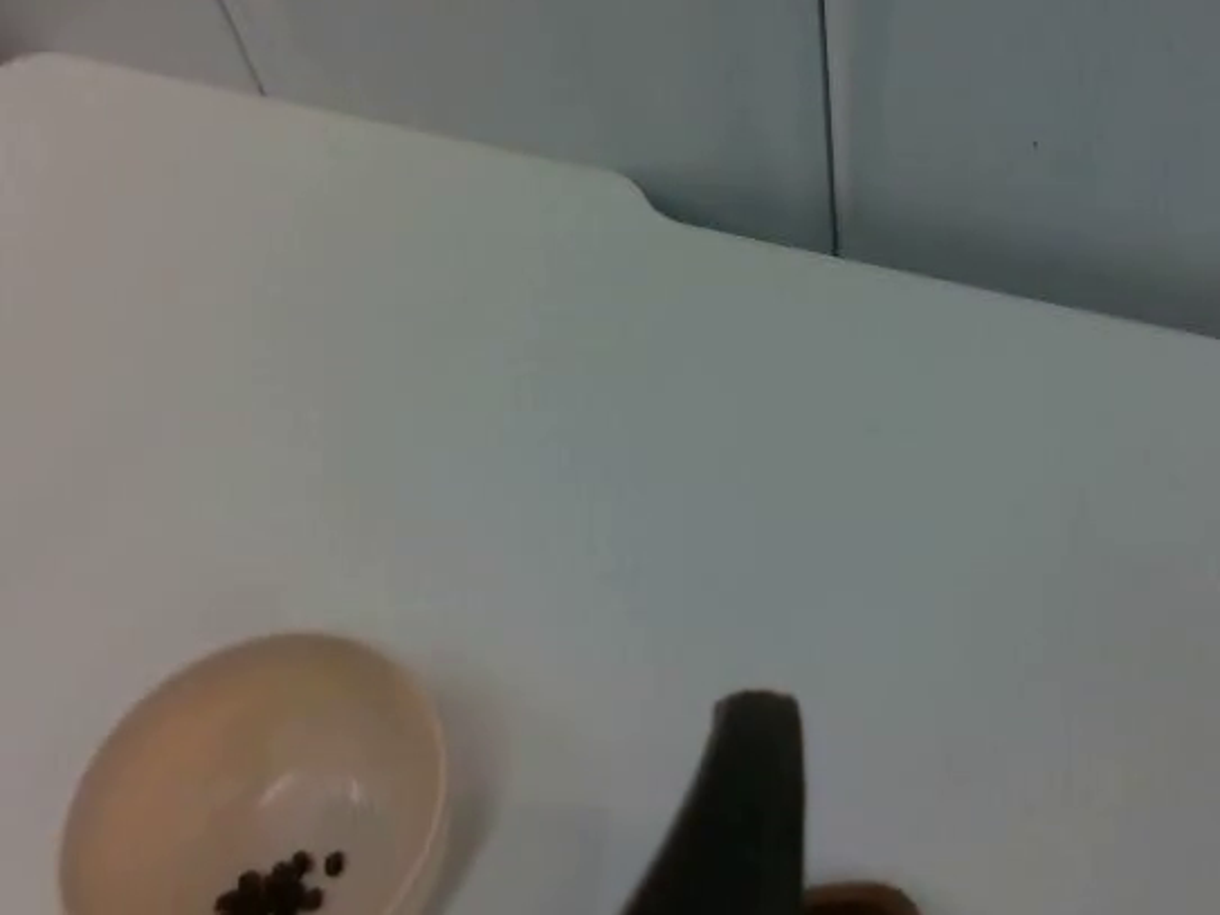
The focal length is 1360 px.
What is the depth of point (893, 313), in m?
0.735
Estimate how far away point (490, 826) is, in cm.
57.0
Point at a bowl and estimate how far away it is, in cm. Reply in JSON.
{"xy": [286, 745], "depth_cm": 58.1}
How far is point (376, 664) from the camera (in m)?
0.553
